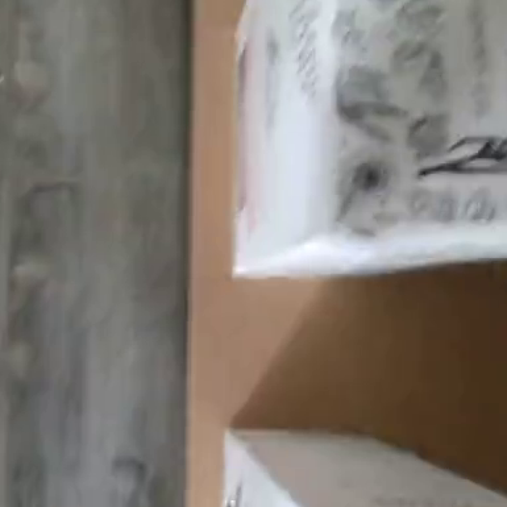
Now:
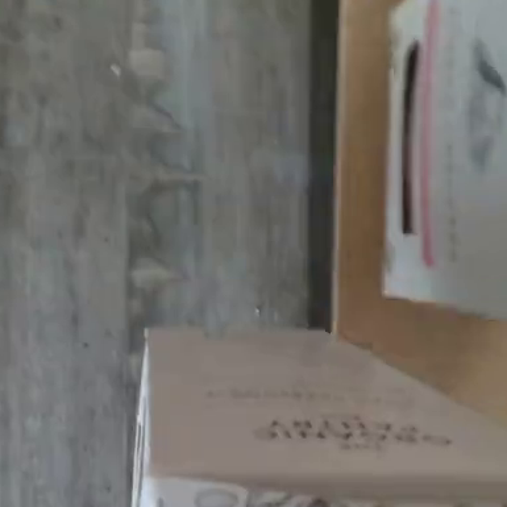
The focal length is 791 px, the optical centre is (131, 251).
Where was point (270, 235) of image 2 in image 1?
[142, 234]
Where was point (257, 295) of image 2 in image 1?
[130, 290]
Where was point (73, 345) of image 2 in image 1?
out of view
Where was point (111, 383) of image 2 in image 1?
out of view
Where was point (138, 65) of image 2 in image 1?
[23, 76]
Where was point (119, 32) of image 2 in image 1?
[3, 48]
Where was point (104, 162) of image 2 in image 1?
out of view
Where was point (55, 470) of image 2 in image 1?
out of view
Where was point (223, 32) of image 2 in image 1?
[98, 50]
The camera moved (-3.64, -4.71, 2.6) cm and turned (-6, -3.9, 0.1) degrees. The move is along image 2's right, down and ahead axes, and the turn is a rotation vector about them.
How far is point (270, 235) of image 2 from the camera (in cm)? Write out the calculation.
Same point in image 1: (142, 234)
Lens distortion: small
With the camera's turn undone = (142, 234) rotated by (6, 3.9, -0.1) degrees = (196, 150)
Disparity in y = 150 - 235 = -85 px
Pixels from centre = 150 - 251 = -101 px
Depth = (focal length * move down - pixels from centre * move ahead) / disparity = (791 * (-4.71) - (-101) * 2.6) / (-85) = (-3725.61 - (-262.6)) / (-85) = -3463.01 / (-85) = 40.7 cm
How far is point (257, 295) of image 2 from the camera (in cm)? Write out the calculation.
Same point in image 1: (130, 290)
Lens distortion: small
With the camera's turn undone = (130, 290) rotated by (6, 3.9, -0.1) degrees = (184, 207)
Disparity in y = 207 - 295 = -88 px
Pixels from centre = 207 - 251 = -44 px
Depth = (focal length * move down - pixels from centre * move ahead) / disparity = (791 * (-4.71) - (-44) * 2.6) / (-88) = (-3725.61 - (-114.4)) / (-88) = -3611.21 / (-88) = 41.0 cm
